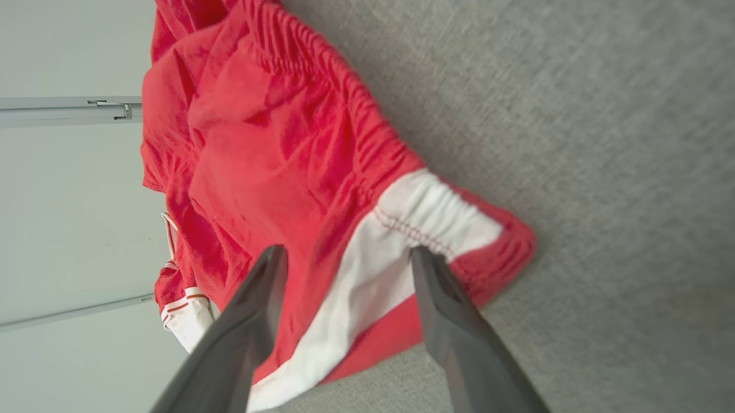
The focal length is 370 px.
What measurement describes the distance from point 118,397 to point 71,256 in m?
0.43

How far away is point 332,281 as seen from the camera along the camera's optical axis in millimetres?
127

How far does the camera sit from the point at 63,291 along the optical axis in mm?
1006

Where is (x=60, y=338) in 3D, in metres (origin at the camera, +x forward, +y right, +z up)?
(0.970, -0.902, -0.388)

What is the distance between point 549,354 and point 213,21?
0.563ft

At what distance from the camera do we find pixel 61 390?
90.6cm

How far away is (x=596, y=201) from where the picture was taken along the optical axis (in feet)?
0.24

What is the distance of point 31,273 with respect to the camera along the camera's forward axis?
905 mm

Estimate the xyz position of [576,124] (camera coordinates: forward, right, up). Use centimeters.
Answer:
(7.0, 3.8, 1.5)

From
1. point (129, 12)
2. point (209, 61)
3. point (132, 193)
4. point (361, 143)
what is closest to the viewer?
point (361, 143)

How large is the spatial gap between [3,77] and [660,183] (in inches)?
34.64

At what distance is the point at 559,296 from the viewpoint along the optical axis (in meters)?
0.09

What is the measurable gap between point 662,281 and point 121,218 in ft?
3.80

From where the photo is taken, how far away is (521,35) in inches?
2.81

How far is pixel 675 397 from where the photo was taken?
7.4 cm

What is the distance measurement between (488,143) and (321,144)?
2.17 inches

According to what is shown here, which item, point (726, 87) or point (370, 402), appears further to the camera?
point (370, 402)

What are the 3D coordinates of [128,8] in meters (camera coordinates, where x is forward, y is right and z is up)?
(0.594, -0.403, 0.337)

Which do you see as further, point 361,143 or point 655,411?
point 361,143

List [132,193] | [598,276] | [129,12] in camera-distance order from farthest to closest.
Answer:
[132,193] > [129,12] > [598,276]

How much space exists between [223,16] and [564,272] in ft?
0.52

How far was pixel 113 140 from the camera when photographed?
768 mm
